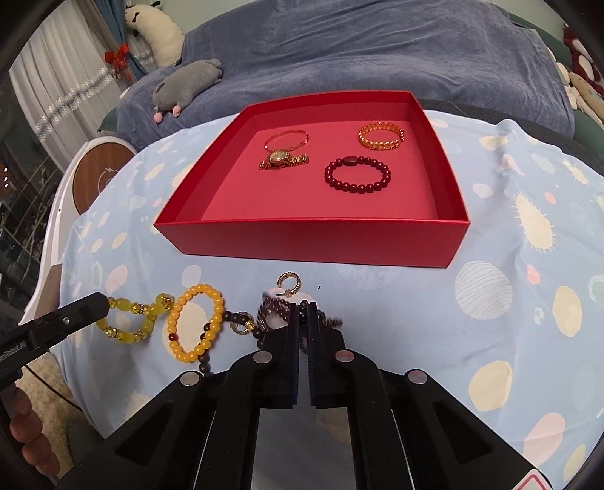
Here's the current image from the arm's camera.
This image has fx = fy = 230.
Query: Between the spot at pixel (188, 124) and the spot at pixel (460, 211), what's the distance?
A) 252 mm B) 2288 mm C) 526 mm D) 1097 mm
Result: D) 1097 mm
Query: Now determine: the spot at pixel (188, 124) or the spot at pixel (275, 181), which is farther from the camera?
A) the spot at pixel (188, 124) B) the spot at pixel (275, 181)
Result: A) the spot at pixel (188, 124)
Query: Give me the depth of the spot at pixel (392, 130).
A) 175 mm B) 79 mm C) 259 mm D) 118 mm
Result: C) 259 mm
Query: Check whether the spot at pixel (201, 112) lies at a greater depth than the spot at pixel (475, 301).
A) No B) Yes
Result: B) Yes
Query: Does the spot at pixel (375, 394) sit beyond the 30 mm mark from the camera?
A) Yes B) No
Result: A) Yes
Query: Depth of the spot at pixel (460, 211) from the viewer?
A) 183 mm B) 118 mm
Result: B) 118 mm
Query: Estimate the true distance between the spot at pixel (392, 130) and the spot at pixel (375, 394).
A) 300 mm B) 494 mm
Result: A) 300 mm
